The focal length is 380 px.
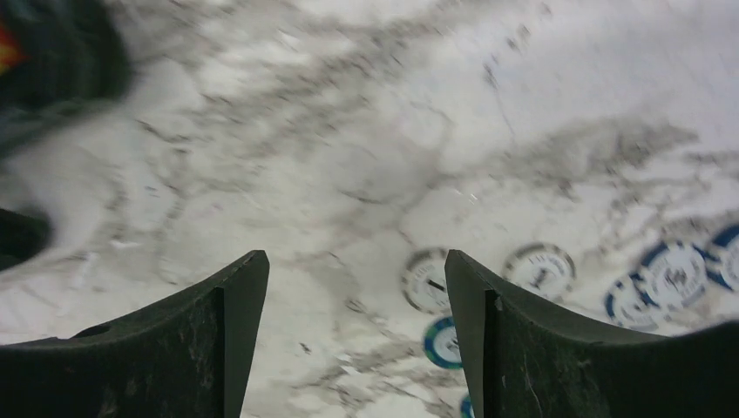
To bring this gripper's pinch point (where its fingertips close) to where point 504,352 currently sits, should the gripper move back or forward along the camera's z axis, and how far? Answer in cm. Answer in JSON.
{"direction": "back", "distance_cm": 6.4}

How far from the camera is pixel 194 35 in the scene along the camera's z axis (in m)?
0.186

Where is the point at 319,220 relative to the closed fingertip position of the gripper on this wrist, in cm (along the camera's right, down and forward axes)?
(-2.4, -1.3, 6.6)

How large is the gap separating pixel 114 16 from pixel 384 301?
208 millimetres

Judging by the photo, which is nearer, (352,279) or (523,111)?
(523,111)

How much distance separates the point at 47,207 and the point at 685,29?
351 millimetres

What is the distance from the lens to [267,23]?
7.17 inches

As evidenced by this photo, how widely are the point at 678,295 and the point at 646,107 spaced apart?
0.111m

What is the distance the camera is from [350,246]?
0.219 metres

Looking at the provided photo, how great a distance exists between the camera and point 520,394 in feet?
0.251

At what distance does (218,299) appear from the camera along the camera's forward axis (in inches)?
3.97

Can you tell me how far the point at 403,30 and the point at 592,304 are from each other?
0.615 ft

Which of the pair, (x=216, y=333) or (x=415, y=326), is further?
(x=415, y=326)

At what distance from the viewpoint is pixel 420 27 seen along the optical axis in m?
0.179

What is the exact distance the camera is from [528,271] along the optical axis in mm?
217

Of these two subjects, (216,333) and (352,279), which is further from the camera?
(352,279)

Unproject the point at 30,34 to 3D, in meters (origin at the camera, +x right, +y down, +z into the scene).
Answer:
(-0.127, -0.066, 0.140)

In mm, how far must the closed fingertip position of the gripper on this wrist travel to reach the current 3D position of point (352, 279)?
81

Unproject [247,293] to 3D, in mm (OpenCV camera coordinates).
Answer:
(-41, 27, 124)

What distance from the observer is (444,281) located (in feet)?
0.725

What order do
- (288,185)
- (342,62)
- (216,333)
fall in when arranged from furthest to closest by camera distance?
(288,185) → (342,62) → (216,333)

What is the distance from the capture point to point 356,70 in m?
0.187

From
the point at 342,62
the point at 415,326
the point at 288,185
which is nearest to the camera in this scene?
the point at 342,62

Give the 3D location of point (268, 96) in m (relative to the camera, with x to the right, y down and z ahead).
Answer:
(-0.053, -0.059, 0.194)

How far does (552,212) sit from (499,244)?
0.107 feet

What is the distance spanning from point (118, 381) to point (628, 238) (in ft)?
0.772

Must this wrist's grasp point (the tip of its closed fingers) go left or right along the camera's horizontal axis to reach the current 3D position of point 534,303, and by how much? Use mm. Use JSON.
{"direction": "right", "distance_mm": 45}
